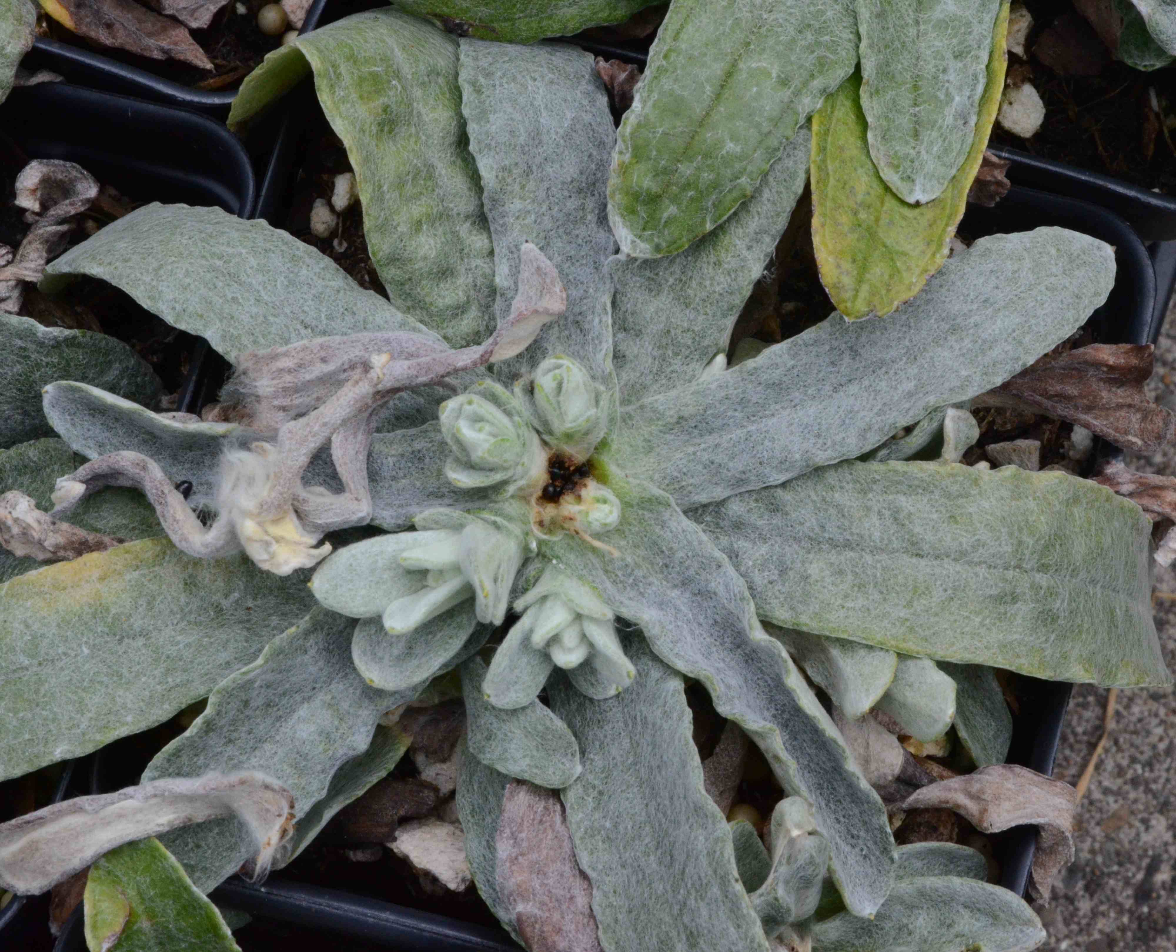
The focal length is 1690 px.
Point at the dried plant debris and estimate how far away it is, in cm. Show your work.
Pixel: (1010, 809)
Opposite edges: (928, 785), (1072, 837)
Size in the image = sqrt((1072 - 928)^2 + (837 - 785)^2) = 153 px
True size: about 1.8 cm
Depth = focal length * true size / size in the image = 1690 * 1.8 / 153 = 19.9 cm
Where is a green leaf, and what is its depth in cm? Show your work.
Pixel: (867, 369)
Opposite edges: (631, 472), (1114, 260)
Size in the image = sqrt((1114 - 631)^2 + (472 - 260)^2) = 527 px
True size: about 6.0 cm
Depth = focal length * true size / size in the image = 1690 * 6.0 / 527 = 19.2 cm
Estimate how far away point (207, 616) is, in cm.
19.1
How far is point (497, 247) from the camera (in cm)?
19.4
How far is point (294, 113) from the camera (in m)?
0.21
